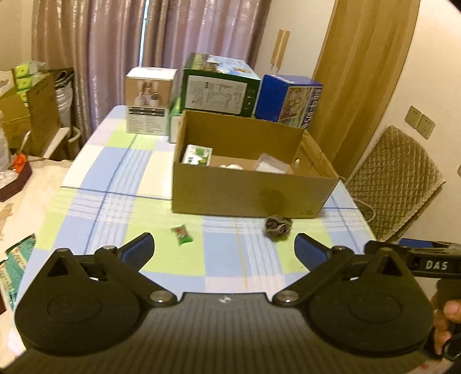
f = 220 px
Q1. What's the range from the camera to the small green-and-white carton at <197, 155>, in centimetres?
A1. 47 centimetres

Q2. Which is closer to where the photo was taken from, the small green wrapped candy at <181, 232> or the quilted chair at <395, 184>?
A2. The small green wrapped candy

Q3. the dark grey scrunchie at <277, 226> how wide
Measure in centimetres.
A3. 5 centimetres

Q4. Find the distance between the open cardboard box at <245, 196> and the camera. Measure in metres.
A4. 0.41 metres

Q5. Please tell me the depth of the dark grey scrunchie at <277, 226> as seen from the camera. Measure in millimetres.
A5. 409 millimetres

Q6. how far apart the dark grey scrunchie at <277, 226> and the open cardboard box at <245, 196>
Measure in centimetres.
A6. 9 centimetres

